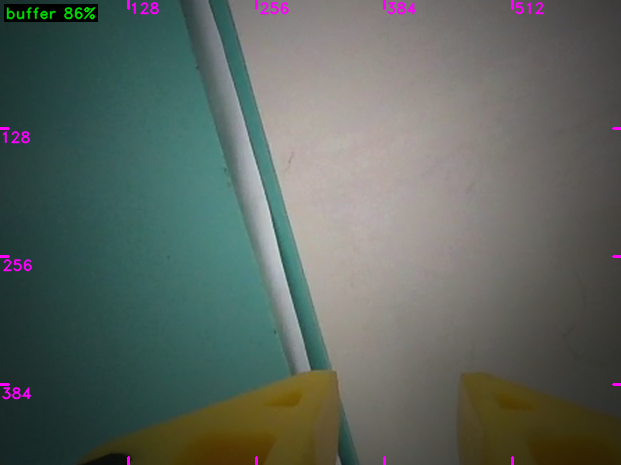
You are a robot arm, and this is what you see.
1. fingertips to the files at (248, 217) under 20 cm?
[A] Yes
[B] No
A
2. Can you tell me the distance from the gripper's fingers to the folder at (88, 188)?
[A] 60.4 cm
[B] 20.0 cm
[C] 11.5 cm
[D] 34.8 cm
B
